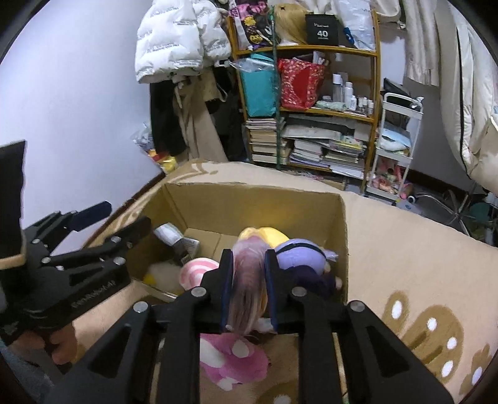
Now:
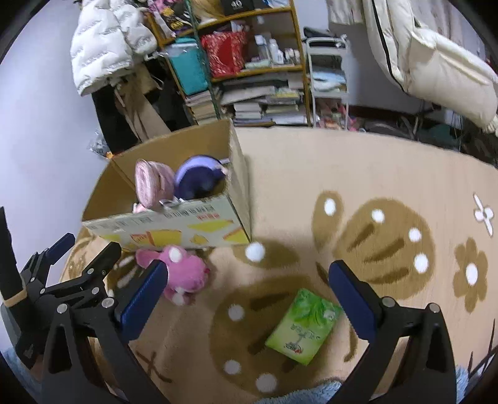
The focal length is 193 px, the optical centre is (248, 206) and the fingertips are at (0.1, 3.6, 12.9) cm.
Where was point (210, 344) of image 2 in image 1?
out of view
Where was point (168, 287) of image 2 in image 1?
[216, 372]
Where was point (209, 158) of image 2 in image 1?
[318, 253]
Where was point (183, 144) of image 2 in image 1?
[270, 202]
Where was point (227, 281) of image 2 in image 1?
[281, 373]
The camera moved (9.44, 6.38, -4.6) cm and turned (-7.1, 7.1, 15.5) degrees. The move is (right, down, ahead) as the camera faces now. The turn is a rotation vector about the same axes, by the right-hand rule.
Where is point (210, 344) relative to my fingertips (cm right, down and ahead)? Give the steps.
Match in image 1: out of view, so can't triangulate
Depth by eye ≈ 19.3 cm
Right of the camera ≈ -4.7 cm
Down from the camera ≈ 17.4 cm
Offset = (right, down, depth) − fingertips = (-4.7, 17.4, 19.3) − (0.1, 3.6, 12.9) = (-4.8, 13.8, 6.4) cm
Between the fingers? no
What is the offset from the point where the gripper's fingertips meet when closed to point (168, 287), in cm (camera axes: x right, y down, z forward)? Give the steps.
Match in image 1: (216, 372)
Lens distortion: too large to triangulate
Depth by eye ≈ 21.6 cm
Right of the camera ≈ -10.3 cm
Down from the camera ≈ 10.4 cm
Offset = (right, down, depth) − fingertips = (-10.3, 10.4, 21.6) − (0.1, 3.6, 12.9) = (-10.4, 6.8, 8.7) cm
Between the fingers? no
